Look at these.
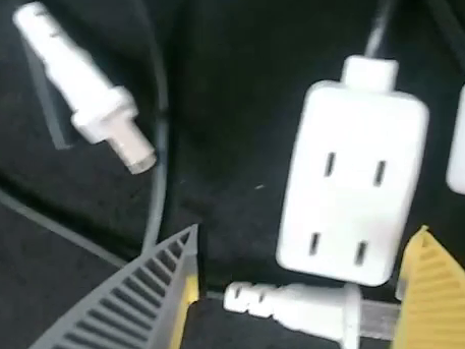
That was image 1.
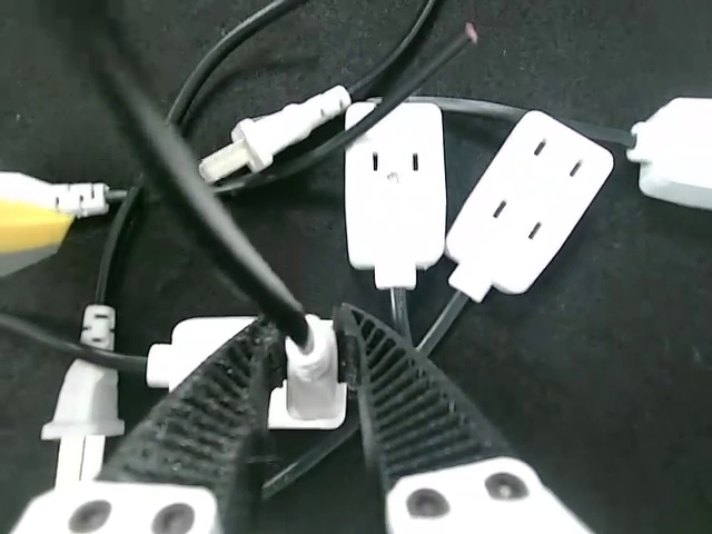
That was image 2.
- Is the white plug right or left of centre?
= right
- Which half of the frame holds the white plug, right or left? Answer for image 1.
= right
